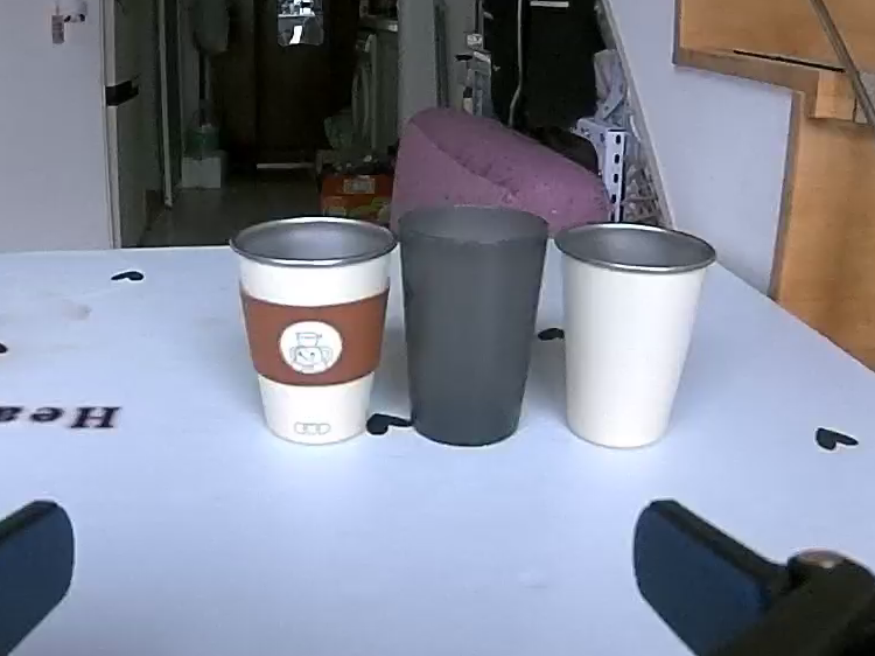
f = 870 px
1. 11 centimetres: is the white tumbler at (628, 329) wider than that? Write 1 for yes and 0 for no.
0
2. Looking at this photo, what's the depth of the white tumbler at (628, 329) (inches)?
15.7 inches
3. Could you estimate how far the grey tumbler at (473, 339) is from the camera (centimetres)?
41.3 centimetres
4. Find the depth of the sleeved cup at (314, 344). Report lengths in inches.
16.1 inches
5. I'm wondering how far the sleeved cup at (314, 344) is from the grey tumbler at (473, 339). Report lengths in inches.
3.0 inches
